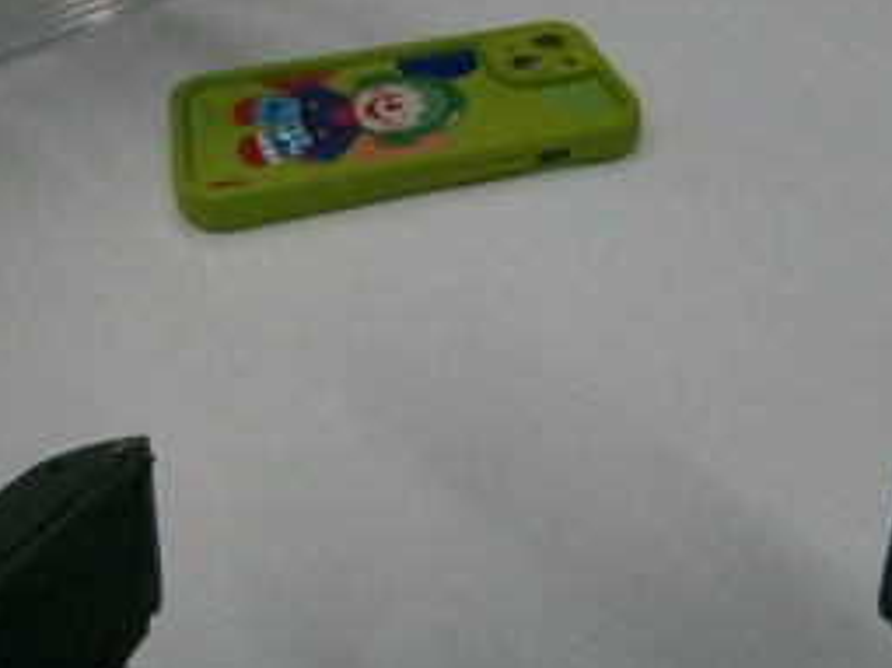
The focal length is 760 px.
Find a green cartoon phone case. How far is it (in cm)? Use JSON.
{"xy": [313, 134], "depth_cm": 24.6}
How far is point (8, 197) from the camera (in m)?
0.252
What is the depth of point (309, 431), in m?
0.186
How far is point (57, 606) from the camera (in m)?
0.065
